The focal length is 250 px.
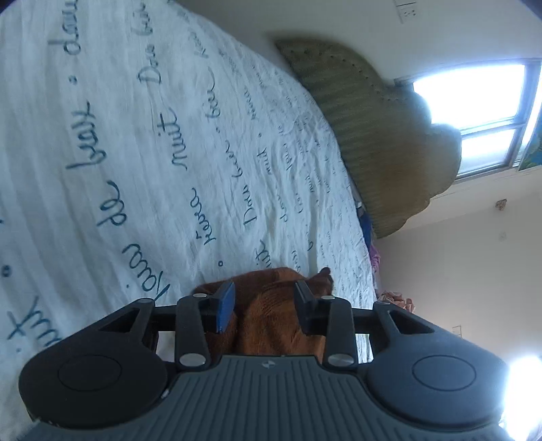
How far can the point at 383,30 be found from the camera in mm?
674

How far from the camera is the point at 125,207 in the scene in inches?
4.89

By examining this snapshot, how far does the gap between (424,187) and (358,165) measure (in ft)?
2.160

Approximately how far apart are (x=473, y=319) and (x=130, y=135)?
2.792 meters

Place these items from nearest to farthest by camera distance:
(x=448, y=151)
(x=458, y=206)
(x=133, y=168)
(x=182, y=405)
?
(x=182, y=405) < (x=133, y=168) < (x=448, y=151) < (x=458, y=206)

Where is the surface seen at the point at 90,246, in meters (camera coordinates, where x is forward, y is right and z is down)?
(0.101, -0.086, 0.009)

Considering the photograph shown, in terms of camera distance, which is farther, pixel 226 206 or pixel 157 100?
pixel 226 206

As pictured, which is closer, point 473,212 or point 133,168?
point 133,168

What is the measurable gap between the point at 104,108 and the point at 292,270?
0.817ft

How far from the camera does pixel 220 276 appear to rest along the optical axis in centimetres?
19.2

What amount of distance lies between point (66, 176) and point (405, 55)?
1.192 meters

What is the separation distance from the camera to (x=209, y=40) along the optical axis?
220mm

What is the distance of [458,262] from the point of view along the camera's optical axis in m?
2.000

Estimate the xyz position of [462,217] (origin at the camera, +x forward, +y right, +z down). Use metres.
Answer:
(2.116, 2.093, -0.109)

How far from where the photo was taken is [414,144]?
119.5 centimetres

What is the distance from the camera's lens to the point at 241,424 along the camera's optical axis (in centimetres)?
3.9

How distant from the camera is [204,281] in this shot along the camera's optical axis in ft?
0.574

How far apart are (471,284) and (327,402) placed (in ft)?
9.026

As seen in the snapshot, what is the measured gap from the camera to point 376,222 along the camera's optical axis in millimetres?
2112

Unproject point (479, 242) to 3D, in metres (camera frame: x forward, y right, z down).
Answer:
(1.927, 2.196, 0.151)

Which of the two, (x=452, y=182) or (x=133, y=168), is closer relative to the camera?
(x=133, y=168)

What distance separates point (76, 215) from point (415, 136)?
1.470 metres

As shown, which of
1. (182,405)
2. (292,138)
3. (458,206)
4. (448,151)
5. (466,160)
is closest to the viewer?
(182,405)
